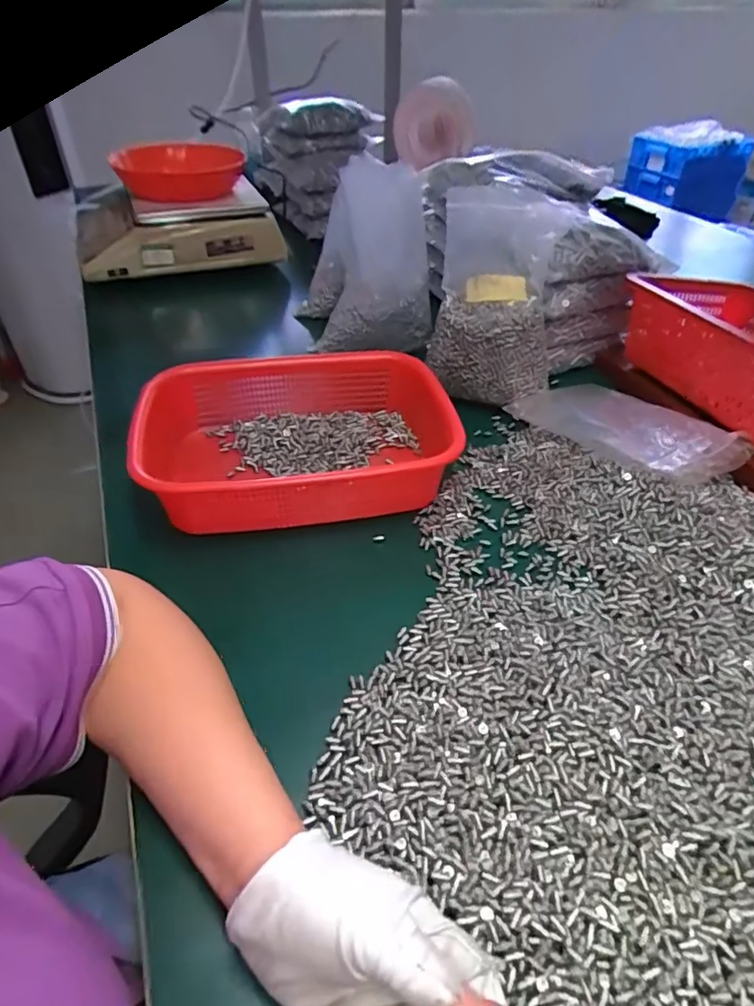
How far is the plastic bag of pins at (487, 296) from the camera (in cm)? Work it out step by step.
Endpoints: (487, 186), (487, 404)
Real size: about 24.9 cm
Apparent size = 404 - 186 = 218 px
Focal length: about 570 px
Depth = focal length * real size / apparent size = 570 * 24.9 / 218 = 65.1 cm
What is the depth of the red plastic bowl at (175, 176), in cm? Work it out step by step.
Endpoints: (108, 162), (244, 162)
Real size: about 21.3 cm
Apparent size = 244 - 108 = 136 px
Depth = focal length * real size / apparent size = 570 * 21.3 / 136 = 89.3 cm
